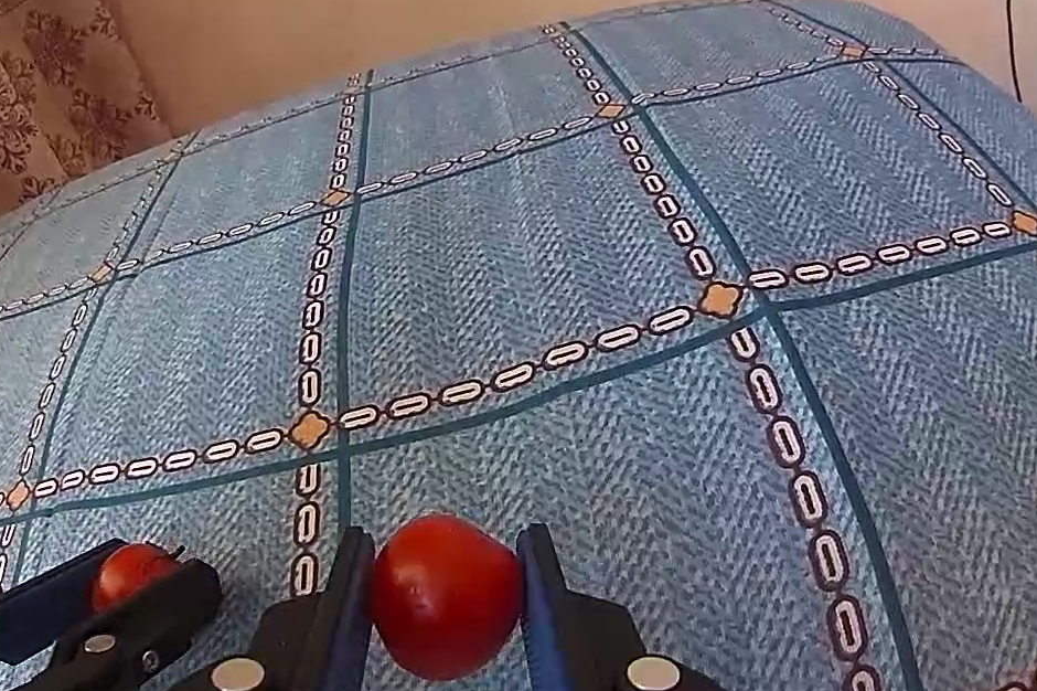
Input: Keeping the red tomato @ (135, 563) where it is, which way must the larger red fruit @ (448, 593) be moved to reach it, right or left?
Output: Left.
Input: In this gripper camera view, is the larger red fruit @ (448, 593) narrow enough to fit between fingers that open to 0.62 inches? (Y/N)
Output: N.
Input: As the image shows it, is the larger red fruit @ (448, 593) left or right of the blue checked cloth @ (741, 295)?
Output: Left.
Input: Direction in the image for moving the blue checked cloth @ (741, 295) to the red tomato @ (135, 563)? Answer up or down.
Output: Down.
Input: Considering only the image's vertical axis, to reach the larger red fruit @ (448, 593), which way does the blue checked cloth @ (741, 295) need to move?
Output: Down.
